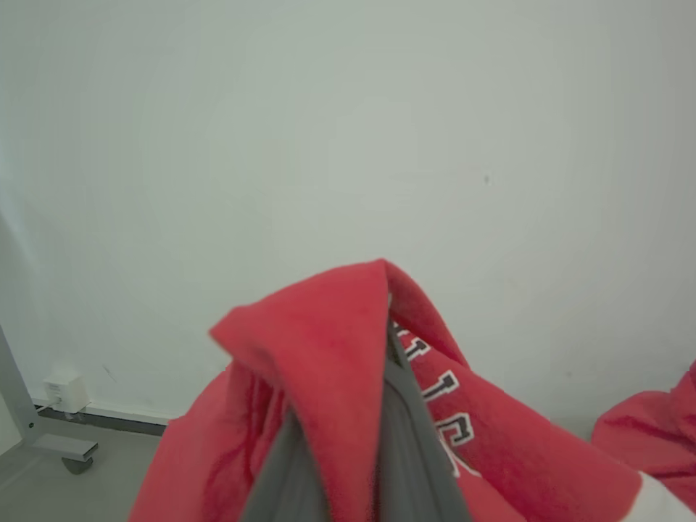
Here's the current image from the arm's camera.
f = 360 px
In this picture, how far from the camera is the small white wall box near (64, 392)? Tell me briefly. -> Its depth is about 87.0 centimetres.
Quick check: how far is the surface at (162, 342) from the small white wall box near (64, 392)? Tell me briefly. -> I get 33.4 centimetres.
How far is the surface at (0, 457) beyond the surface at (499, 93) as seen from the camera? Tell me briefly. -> About 22.4 centimetres.
